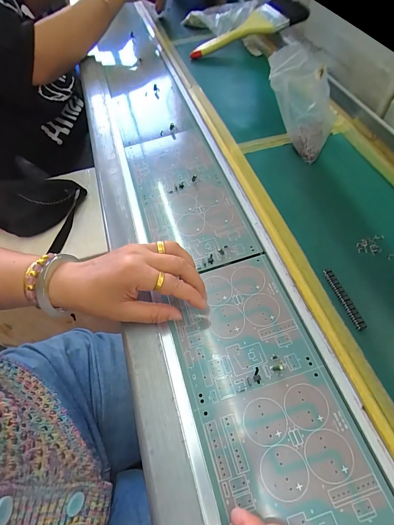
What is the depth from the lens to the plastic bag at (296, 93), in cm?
39.0
